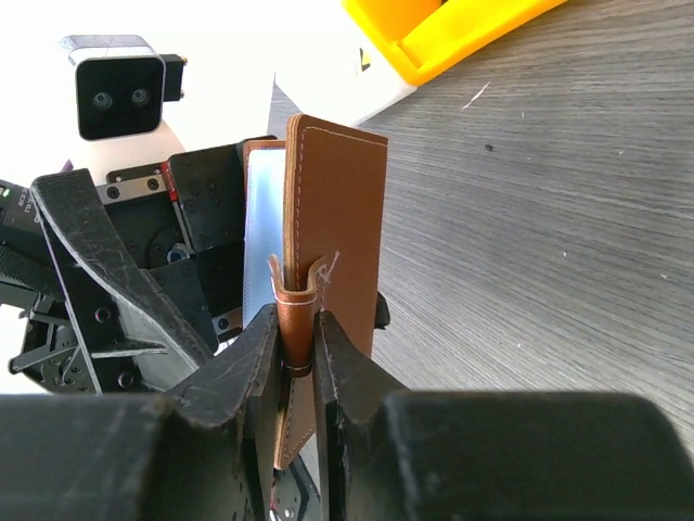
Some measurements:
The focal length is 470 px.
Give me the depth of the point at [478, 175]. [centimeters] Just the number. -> 28.2
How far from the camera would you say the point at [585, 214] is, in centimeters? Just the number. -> 22.0
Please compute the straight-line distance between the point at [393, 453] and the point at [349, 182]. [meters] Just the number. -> 0.108
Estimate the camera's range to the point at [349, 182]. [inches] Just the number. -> 5.4
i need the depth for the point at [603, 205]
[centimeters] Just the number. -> 21.3
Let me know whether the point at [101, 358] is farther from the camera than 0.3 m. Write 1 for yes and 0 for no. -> 0
